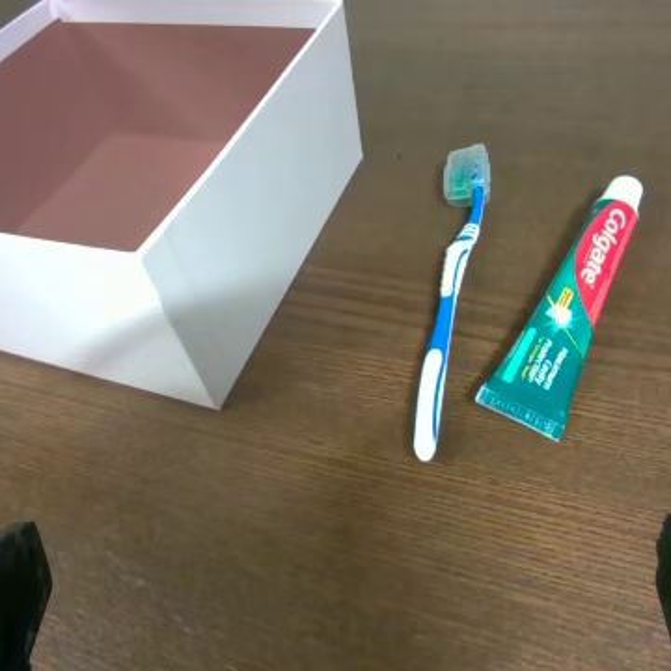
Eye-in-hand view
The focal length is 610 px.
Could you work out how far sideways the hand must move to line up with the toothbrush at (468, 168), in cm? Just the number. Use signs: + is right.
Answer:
+6.9
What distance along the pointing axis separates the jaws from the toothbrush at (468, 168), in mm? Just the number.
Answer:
262
